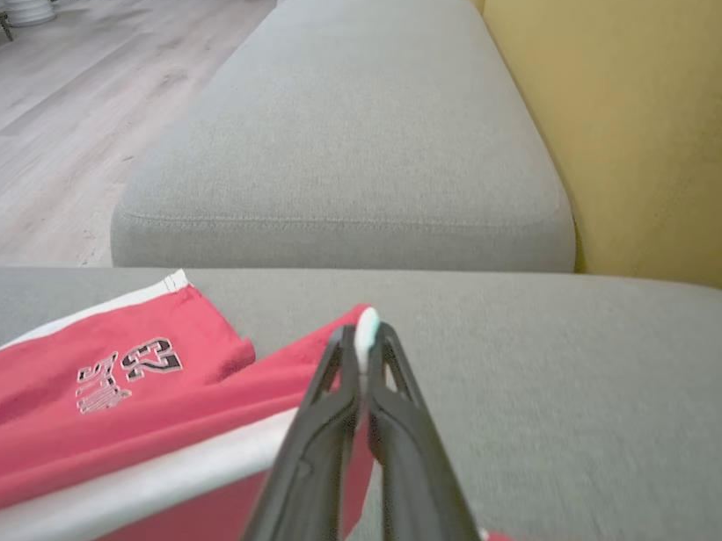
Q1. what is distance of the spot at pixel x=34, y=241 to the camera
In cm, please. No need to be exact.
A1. It's about 101 cm away.

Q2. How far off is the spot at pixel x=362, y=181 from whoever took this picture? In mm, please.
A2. The depth is 492 mm.

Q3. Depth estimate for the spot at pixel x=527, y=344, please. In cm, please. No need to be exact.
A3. 29 cm.

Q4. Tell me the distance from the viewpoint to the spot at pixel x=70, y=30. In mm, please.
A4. Close to 2433 mm.

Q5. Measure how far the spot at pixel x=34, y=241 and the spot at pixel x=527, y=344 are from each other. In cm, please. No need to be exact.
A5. They're about 114 cm apart.

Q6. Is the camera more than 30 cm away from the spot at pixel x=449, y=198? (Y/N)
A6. Y.

